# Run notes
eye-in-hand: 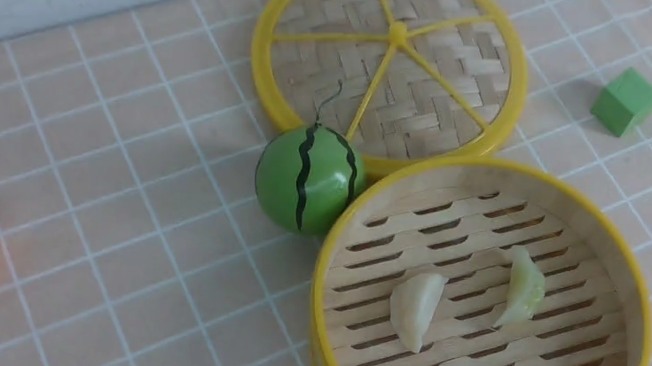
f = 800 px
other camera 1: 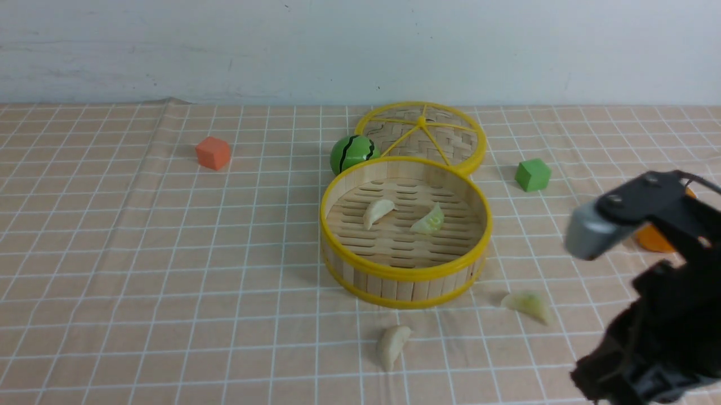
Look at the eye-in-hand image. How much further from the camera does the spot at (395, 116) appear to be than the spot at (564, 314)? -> 93 mm.
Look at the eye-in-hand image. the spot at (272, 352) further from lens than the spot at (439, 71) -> No.
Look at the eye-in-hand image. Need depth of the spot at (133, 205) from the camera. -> 599 mm.
